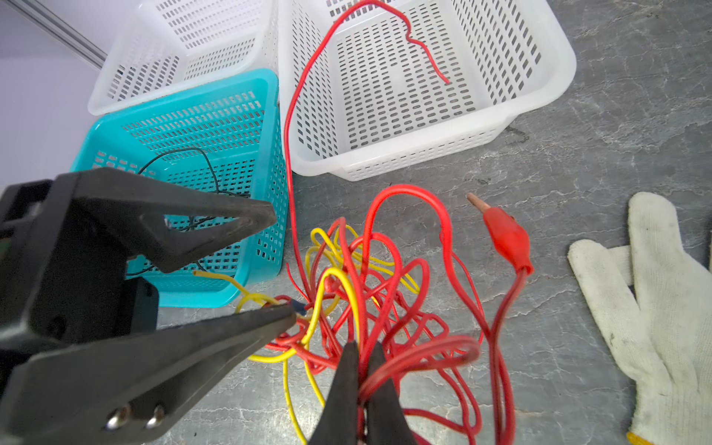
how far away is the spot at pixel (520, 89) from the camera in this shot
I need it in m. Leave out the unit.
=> 0.249
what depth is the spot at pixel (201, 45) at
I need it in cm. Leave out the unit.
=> 54.8
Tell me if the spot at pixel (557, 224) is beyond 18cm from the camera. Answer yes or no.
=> Yes.
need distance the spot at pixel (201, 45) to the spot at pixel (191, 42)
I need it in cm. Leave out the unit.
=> 2.2
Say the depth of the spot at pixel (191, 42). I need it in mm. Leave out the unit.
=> 545
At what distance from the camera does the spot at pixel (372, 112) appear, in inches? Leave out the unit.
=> 14.2
